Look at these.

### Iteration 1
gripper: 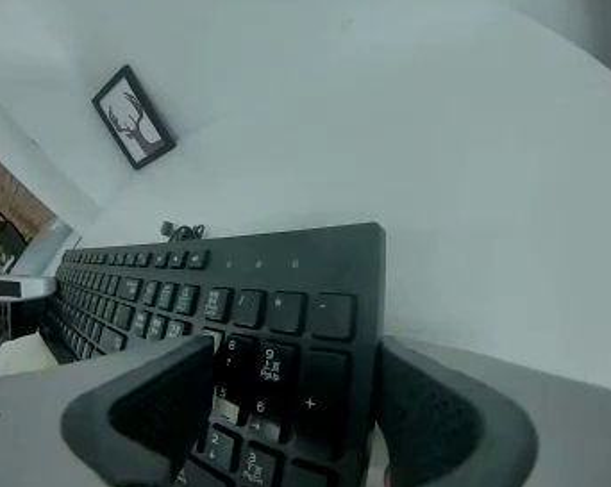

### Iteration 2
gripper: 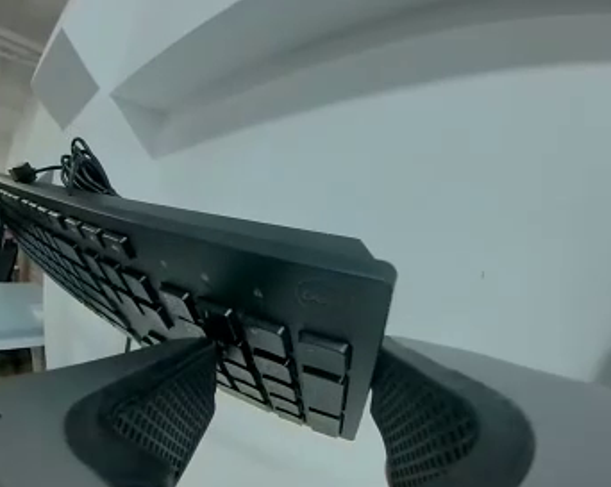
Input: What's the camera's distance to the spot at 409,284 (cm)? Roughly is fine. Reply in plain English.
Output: Seen from the camera, the spot at 409,284 lies at a depth of 36 centimetres.
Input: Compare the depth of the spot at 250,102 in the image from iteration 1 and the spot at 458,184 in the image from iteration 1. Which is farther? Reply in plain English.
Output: Checking the spot at 250,102 in the image from iteration 1 against the spot at 458,184 in the image from iteration 1, the farther from the camera turns out to be the spot at 250,102 in the image from iteration 1.
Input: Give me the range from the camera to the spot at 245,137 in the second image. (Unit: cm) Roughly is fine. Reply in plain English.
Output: The photo places the spot at 245,137 in the second image at a depth of 51 centimetres.
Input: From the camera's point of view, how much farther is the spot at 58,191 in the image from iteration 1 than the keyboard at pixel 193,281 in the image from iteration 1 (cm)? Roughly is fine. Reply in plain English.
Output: The front-to-back separation from the keyboard at pixel 193,281 in the image from iteration 1 back to the spot at 58,191 in the image from iteration 1 is 39 centimetres.
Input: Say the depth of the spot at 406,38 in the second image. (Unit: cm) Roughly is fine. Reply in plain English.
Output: The z-distance from the camera to the spot at 406,38 in the second image is 36 centimetres.
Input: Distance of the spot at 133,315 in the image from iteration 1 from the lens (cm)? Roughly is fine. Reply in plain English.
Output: The spot at 133,315 in the image from iteration 1 sits 15 centimetres from the camera.
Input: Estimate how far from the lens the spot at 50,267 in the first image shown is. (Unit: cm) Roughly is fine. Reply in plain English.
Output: Judging by eye, the spot at 50,267 in the first image shown is 73 centimetres from the camera.
